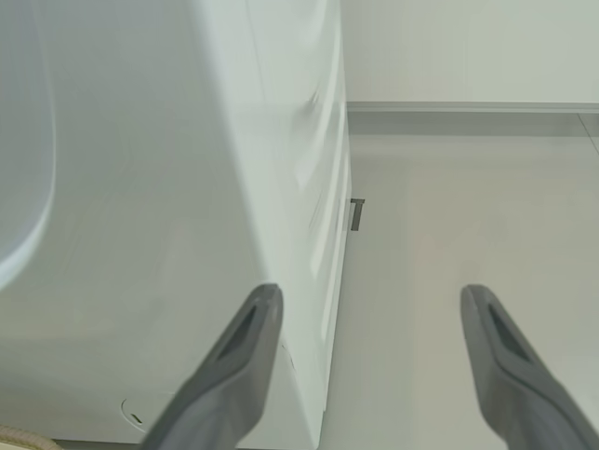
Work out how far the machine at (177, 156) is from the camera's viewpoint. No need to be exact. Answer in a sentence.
Looking through the camera, the machine at (177, 156) is about 21cm away.

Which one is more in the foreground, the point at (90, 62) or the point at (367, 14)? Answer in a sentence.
Measured from the camera, the closer of the point at (90, 62) and the point at (367, 14) is the point at (90, 62).

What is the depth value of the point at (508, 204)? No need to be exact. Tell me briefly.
The depth of the point at (508, 204) is 72cm.

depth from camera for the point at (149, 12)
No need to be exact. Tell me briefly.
The point at (149, 12) is at a depth of 18cm.

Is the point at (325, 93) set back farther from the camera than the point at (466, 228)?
No

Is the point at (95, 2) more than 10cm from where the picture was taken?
Yes

